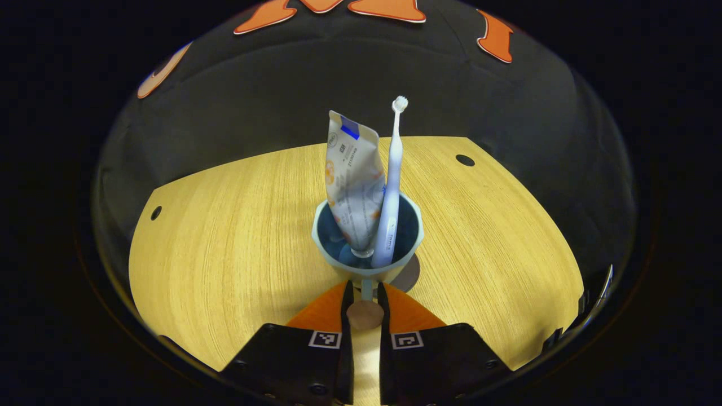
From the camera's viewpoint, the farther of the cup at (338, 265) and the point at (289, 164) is the point at (289, 164).
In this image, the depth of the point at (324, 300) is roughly 4.4 inches.
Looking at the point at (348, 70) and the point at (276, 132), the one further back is the point at (276, 132).
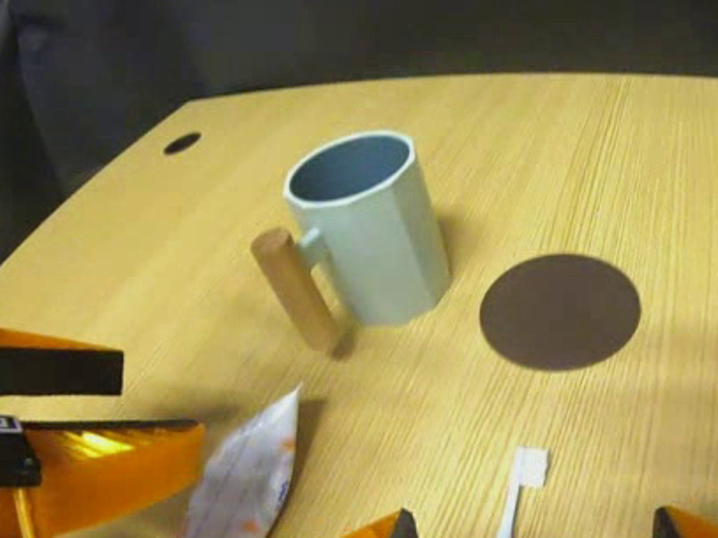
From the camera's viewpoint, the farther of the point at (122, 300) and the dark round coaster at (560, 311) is the point at (122, 300).
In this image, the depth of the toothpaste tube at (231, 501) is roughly 10.4 inches.
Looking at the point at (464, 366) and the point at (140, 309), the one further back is the point at (140, 309).
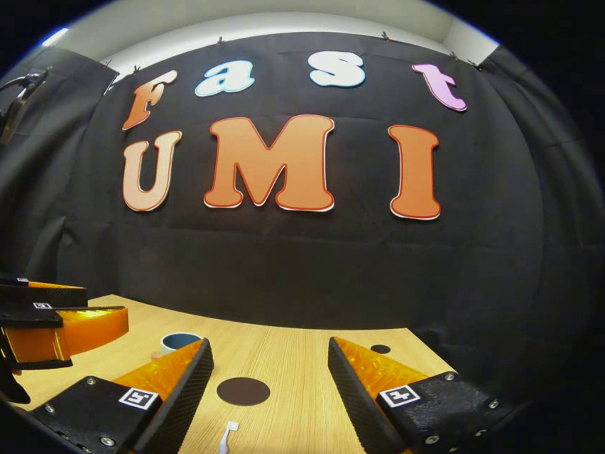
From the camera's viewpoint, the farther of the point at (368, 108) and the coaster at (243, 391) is the point at (368, 108).
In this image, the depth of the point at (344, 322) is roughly 23.6 inches.
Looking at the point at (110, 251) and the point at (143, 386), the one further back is the point at (110, 251).
